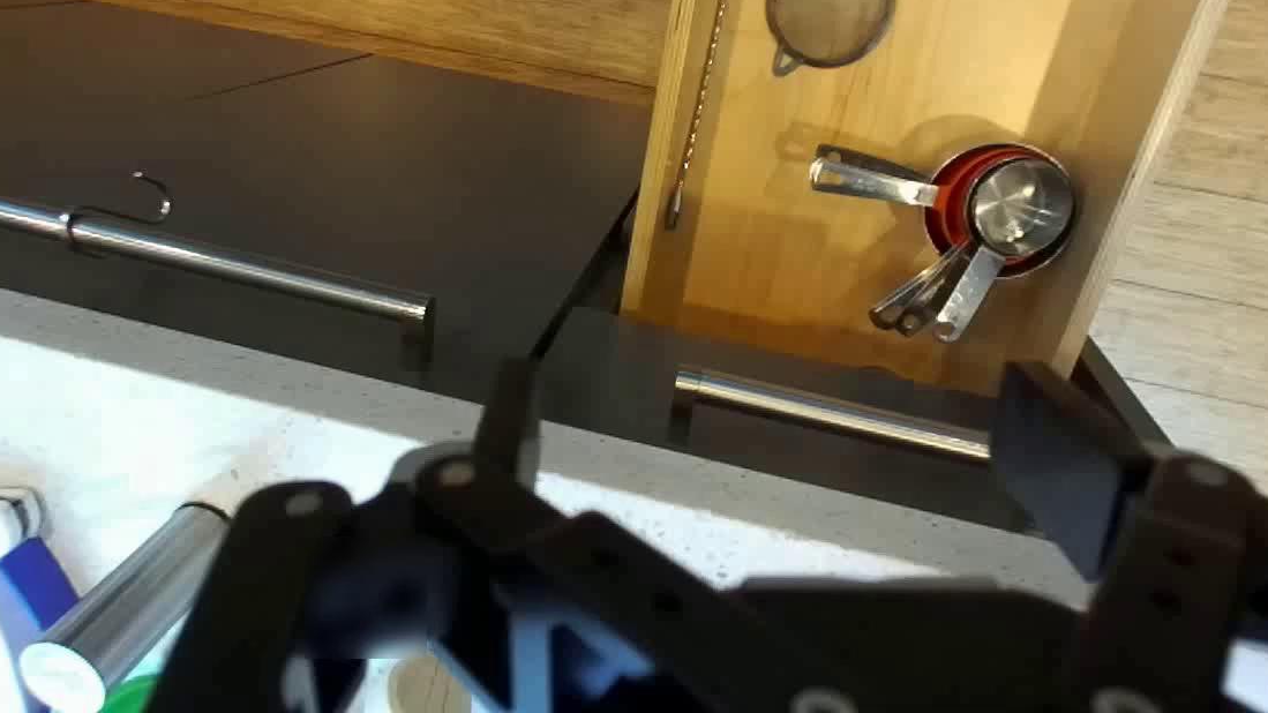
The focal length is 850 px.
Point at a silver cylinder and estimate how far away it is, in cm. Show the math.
Pixel: (125, 613)
Endpoints: (104, 579), (158, 638)
Apparent span = √((158 − 104)² + (638 − 579)²) = 80 px
True span ≈ 3.0 cm
Depth = focal length × true span / apparent span = 850 × 3.0 / 80 = 31.9 cm
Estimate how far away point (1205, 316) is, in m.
1.08
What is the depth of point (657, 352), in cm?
45.4
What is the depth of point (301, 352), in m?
0.37
